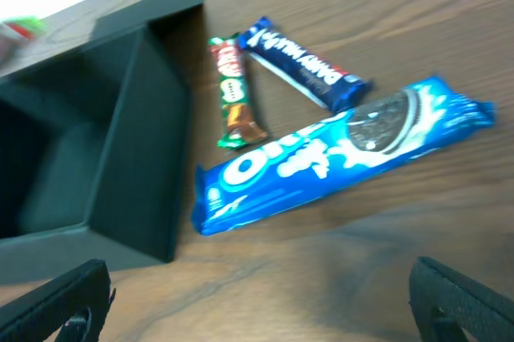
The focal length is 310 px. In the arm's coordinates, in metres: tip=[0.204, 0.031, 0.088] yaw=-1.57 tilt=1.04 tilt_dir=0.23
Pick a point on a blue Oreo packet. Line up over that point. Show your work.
Blue Oreo packet: pixel (360, 142)
Where the gripper would land: (318, 321)
Offset right in the image ≈ 0.040 m
Offset up in the image ≈ 0.089 m
Image right, in the arm's axes = (cos(yaw), sin(yaw)) = (cos(-1.57), sin(-1.57)) = (0.001, -1.000)
Image up, in the arm's axes = (-sin(yaw), cos(yaw)) = (1.000, 0.001)
Move = offset right * image right + offset up * image up = 0.040 * (0.001, -1.000) + 0.089 * (1.000, 0.001) = (0.089, -0.040) m
Goal = tip + move = (0.204, 0.031) + (0.089, -0.040) = (0.293, -0.009) m
Length of the move = sqrt(0.089^2 + (-0.040)^2) = 0.098 m
Lined up to begin with (within 0.02 m)? 0.098 >= 0.02, so no
